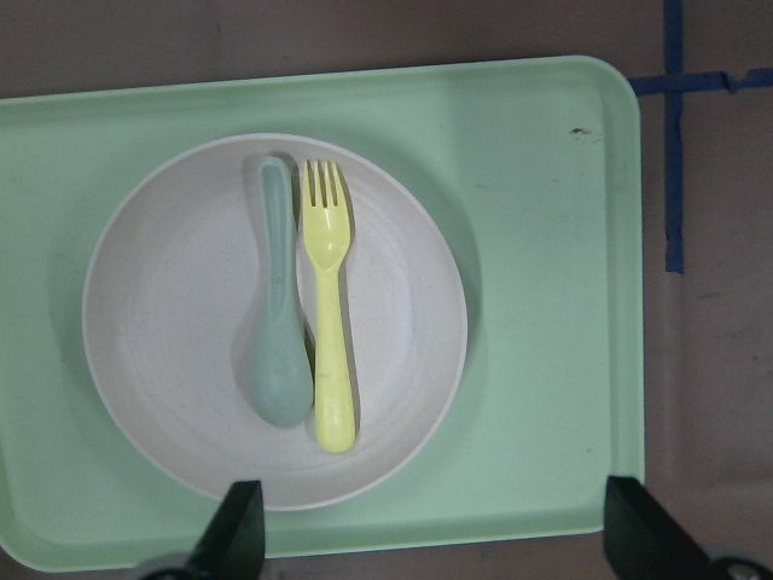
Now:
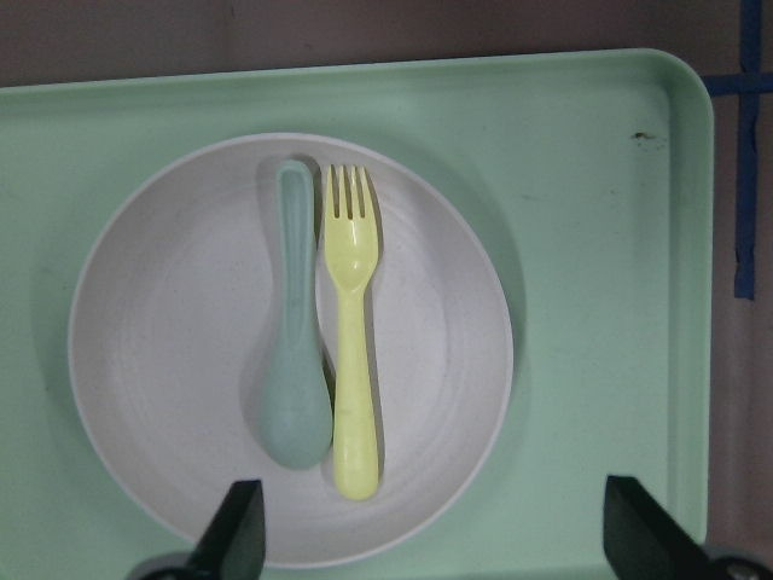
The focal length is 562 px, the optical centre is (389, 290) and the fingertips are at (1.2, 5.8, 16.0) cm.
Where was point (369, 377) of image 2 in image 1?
[344, 345]
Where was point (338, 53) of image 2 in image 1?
[312, 64]
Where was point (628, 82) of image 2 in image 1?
[565, 85]
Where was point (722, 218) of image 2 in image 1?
[651, 202]
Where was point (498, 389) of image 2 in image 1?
[455, 354]
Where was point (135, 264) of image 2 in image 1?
[138, 249]
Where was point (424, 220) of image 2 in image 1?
[389, 207]
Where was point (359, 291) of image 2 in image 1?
[334, 270]
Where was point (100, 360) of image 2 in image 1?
[110, 333]
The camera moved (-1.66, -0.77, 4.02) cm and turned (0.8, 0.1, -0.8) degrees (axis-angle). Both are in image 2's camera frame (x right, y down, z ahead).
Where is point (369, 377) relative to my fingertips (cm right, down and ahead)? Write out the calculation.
In image 1: (344, 345)
Lens distortion: small
With the camera's turn undone = (344, 345) rotated by (-0.8, -0.1, 0.8) degrees = (342, 352)
Parallax in x = 342 - 369 = -27 px
Pixels from centre = 342 - 389 = -47 px
Depth = (focal length · move right - pixels from centre · move ahead) / parallax = (562 · (-1.66) - (-47) · 4.02) / (-27) = (-932.92 - (-188.94)) / (-27) = -743.98 / (-27) = 27.6 cm
Right of the camera = (x - centre x) · depth / focal length = (369 - 389) · 27.6 / 562 = -1.0 cm
Down from the camera = (y - centre y) · depth / focal length = (377 - 290) · 27.6 / 562 = 4.3 cm
From the fingertips = (right, down, depth) - fingertips = (-1.0, 4.3, 27.6) - (1.2, 5.8, 16.0) = (-2.2, -1.5, 11.6) cm
Between the fingers? no
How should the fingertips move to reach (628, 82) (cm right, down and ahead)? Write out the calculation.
In image 1: (565, 85)
Lens distortion: small
With the camera's turn undone = (565, 85) rotated by (-0.8, -0.1, 0.8) degrees = (566, 96)
Parallax in x = 566 - 628 = -62 px
Pixels from centre = 566 - 389 = 177 px
Depth = (focal length · move right - pixels from centre · move ahead) / parallax = (562 · (-1.66) - 177 · 4.02) / (-62) = (-932.92 - 711.54) / (-62) = -1644.46 / (-62) = 26.5 cm
Right of the camera = (x - centre x) · depth / focal length = (628 - 389) · 26.5 / 562 = 11.3 cm
Down from the camera = (y - centre y) · depth / focal length = (82 - 290) · 26.5 / 562 = -9.8 cm
From the fingertips = (right, down, depth) - fingertips = (11.3, -9.8, 26.5) - (1.2, 5.8, 16.0) = (10.1, -15.6, 10.5) cm
Between the fingers? no
